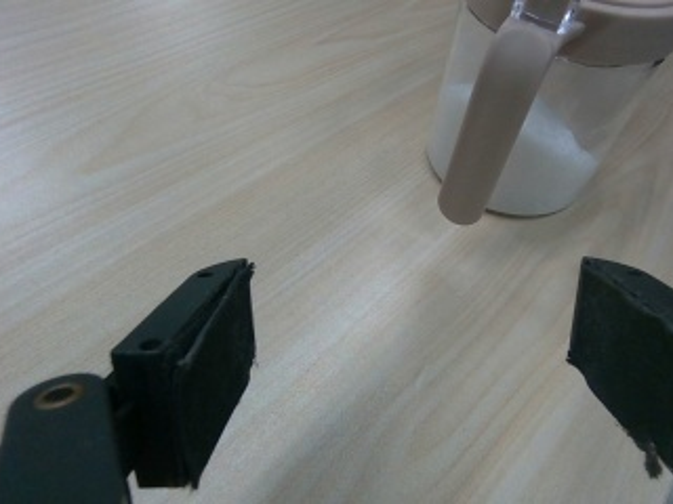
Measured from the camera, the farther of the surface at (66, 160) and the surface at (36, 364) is the surface at (66, 160).
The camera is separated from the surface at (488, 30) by 15 centimetres.
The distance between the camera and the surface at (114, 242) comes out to 18 centimetres.
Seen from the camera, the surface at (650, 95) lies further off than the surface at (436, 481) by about 14 centimetres.
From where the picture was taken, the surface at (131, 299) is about 17 centimetres away.
